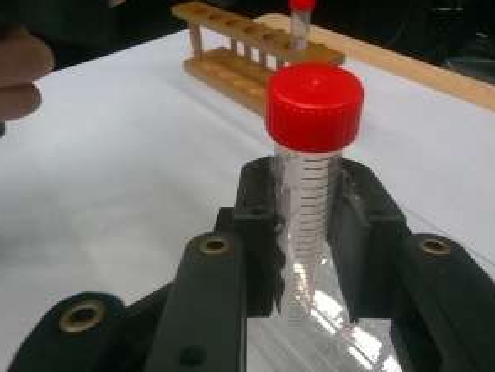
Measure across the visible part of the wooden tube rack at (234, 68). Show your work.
Physical size ~ 8.9 cm
Opposite edges: (234, 98), (262, 24)
Apparent size = sqrt((262 - 234)**2 + (98 - 24)**2) = 79 px
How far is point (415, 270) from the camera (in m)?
0.07
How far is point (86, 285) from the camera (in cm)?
25.4
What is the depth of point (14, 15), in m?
0.11
